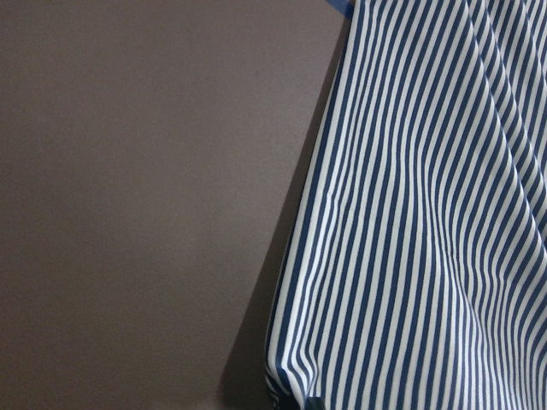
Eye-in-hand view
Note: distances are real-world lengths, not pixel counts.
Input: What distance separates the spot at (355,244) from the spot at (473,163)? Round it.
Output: ~9cm.
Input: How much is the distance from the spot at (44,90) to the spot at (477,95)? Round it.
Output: ~22cm.
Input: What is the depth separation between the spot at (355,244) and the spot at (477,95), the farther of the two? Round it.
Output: ~4cm.
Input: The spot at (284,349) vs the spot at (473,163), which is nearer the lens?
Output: The spot at (284,349).
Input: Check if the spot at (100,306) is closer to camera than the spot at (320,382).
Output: Yes.
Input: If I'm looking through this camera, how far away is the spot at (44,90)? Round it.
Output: ~15cm.
